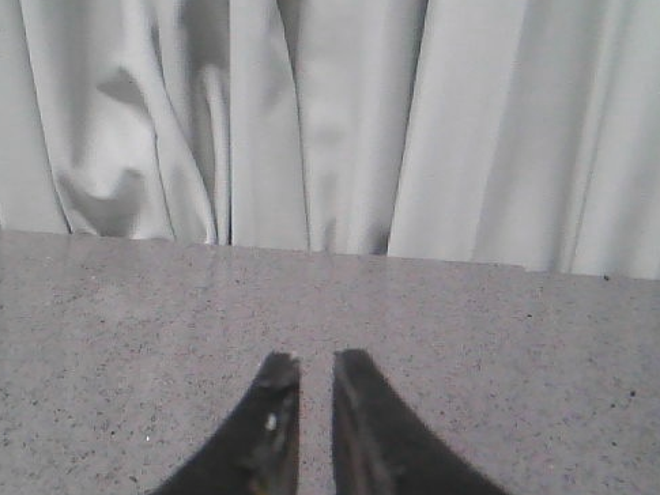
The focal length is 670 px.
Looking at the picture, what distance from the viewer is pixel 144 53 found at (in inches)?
23.93

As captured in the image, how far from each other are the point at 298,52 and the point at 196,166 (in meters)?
0.148

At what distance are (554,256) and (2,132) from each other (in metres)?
0.537

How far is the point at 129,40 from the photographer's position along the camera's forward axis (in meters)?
0.605

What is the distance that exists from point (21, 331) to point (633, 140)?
52.5 cm

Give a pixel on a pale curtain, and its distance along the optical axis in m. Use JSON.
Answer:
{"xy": [315, 91], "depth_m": 0.614}

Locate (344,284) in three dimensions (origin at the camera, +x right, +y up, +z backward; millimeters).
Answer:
(13, -33, -596)

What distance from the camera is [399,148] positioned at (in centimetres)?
62.5

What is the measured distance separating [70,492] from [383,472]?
12.71 inches

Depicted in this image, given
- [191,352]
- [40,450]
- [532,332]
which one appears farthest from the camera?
[532,332]

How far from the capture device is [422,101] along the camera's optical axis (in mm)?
590

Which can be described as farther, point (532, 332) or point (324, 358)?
point (532, 332)

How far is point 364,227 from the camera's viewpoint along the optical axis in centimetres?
65.6

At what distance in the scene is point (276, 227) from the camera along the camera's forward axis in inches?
25.77

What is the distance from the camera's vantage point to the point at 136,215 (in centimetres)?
65.4

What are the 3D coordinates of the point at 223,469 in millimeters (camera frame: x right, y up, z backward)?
(-11, -24, -73)

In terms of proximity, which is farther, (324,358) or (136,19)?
(136,19)

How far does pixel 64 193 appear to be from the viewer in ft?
2.095
